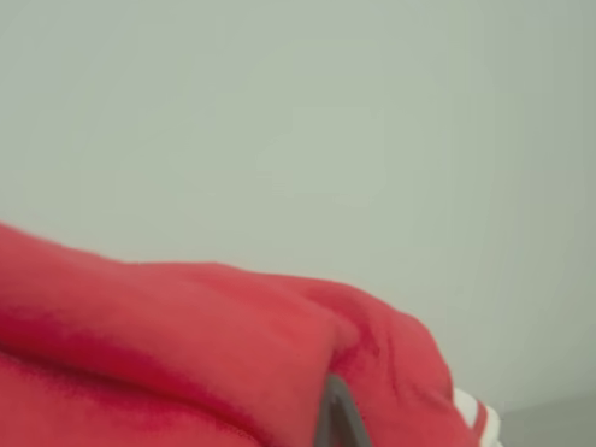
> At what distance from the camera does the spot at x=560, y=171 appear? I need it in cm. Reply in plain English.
Its depth is about 83.5 centimetres.
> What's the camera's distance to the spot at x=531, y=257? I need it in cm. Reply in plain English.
The depth is 84.0 centimetres.
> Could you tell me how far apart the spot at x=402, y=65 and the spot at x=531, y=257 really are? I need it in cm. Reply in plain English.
Looks like 31.7 centimetres.
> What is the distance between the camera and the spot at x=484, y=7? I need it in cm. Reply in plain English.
78.8 centimetres from the camera.
